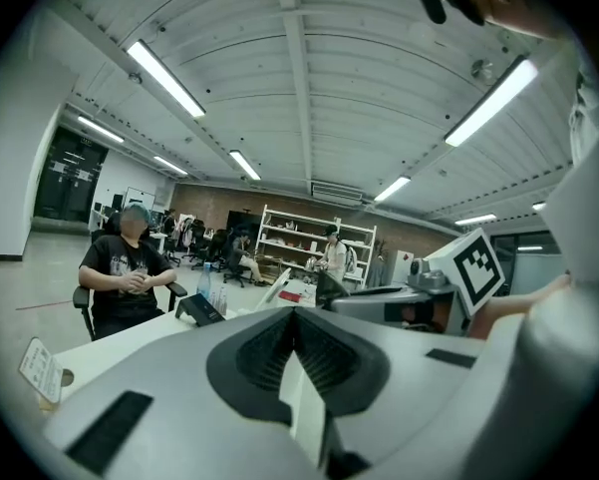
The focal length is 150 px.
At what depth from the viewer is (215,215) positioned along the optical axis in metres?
4.33

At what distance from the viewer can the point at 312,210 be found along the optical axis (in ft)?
14.36

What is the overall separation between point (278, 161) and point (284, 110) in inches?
59.68

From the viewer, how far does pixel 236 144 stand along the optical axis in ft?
8.66

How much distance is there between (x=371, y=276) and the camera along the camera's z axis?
395.2 cm

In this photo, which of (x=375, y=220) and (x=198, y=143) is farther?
(x=375, y=220)

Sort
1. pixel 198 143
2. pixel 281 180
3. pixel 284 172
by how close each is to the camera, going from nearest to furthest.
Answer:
pixel 198 143, pixel 284 172, pixel 281 180

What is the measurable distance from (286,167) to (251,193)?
160.4cm

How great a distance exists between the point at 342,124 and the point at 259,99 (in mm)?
1177

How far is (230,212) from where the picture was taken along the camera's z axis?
424.7 centimetres

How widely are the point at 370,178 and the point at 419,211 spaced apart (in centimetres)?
234.8

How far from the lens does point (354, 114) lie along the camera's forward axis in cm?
152.3

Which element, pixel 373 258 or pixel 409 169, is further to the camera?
pixel 373 258

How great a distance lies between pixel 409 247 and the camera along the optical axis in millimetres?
4060

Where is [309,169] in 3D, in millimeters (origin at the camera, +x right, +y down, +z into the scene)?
(212, -1448, 2894)

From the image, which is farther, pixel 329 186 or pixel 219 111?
pixel 329 186

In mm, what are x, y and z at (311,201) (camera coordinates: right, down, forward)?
(360, -1159, 4389)

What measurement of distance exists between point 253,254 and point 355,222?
3.04m

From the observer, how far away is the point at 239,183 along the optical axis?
14.175ft

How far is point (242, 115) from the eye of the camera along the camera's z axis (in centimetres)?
180.5

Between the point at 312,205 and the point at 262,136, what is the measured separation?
245.6cm

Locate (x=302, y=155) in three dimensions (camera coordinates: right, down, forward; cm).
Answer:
(7.1, -169.7, 276.2)

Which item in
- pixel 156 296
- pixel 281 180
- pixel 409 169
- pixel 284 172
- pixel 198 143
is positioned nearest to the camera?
pixel 156 296
